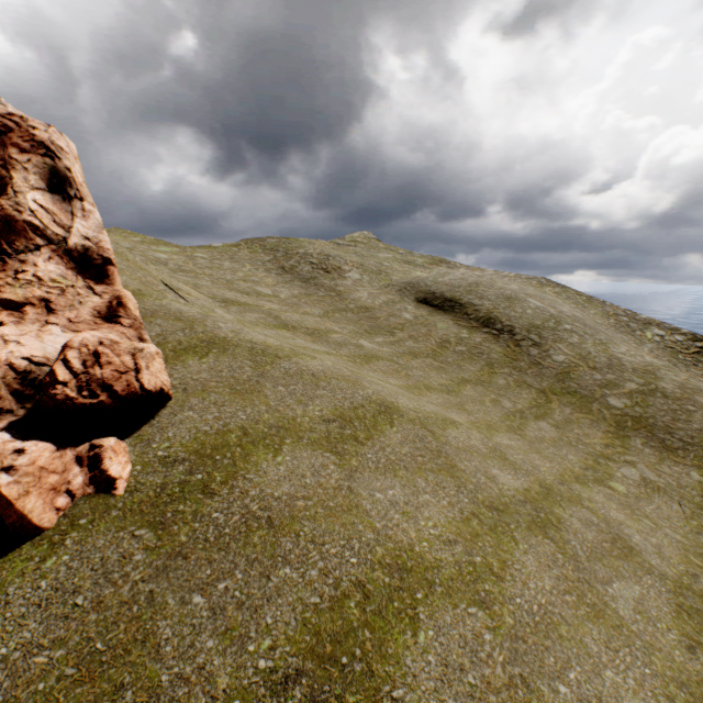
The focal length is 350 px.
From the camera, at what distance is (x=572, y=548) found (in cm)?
705

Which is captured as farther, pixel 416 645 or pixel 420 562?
pixel 420 562

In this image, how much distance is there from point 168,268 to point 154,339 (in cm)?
1521

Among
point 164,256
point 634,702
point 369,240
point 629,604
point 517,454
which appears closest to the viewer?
point 634,702

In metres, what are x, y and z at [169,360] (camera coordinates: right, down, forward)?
(-3.80, 0.20, 7.35)

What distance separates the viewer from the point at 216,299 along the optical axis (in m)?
17.1

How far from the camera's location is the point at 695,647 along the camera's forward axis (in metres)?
6.09

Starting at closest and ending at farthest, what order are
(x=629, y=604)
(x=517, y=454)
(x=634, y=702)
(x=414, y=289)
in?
(x=634, y=702) → (x=629, y=604) → (x=517, y=454) → (x=414, y=289)

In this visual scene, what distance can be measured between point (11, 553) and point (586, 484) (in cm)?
1318

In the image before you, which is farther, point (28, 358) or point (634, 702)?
point (28, 358)

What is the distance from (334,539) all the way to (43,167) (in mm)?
9654

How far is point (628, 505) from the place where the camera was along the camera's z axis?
34.7 ft

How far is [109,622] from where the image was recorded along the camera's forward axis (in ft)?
12.0

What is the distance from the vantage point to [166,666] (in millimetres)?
3467

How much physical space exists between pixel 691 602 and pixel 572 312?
2766 centimetres

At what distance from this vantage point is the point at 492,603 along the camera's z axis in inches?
188

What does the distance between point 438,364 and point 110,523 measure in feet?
53.5

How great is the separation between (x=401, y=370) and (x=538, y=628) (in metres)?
12.0

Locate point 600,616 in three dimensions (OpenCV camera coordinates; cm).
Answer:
(396, 423, 560)

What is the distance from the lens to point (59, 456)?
4.67 m

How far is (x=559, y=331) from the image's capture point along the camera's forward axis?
894 inches

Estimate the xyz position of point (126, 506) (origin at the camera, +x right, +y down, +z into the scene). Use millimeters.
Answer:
(-2968, 2054, 4645)

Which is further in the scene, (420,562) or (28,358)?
(28,358)
